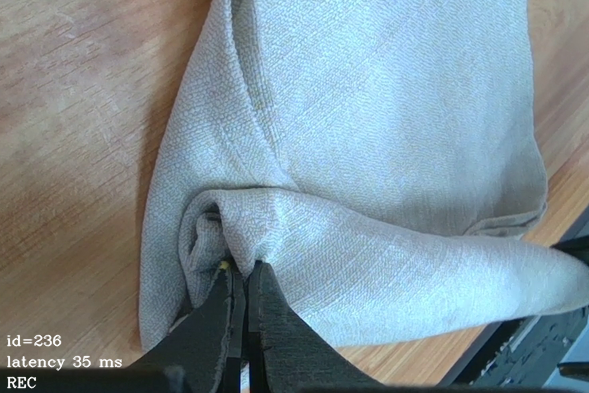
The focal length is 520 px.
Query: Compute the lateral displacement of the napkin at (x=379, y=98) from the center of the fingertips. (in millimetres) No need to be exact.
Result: right by 46
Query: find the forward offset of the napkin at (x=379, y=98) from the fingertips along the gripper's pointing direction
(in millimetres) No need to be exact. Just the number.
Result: 65
